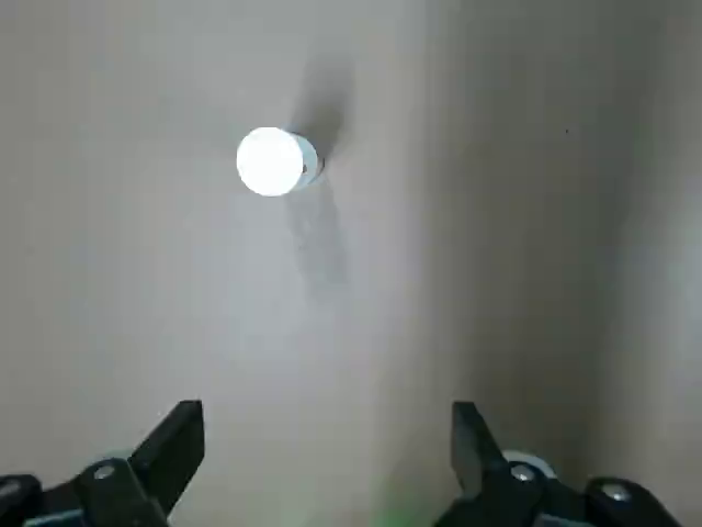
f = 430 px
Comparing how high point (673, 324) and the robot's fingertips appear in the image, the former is higher.
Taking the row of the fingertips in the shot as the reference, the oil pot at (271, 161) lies above it.
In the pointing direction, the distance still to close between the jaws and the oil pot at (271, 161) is 23.7 centimeters.
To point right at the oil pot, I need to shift 6.8 centimeters left and 11.7 centimeters up.
